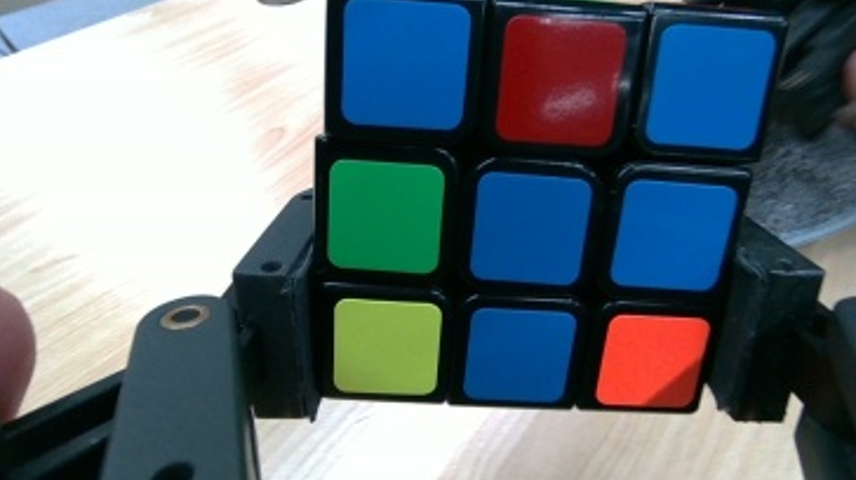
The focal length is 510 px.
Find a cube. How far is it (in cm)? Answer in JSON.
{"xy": [542, 203], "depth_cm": 7.6}
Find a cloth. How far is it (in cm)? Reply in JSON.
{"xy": [805, 180], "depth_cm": 24.1}
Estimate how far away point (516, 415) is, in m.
0.180
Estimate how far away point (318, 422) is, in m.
0.180
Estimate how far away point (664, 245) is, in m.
0.077
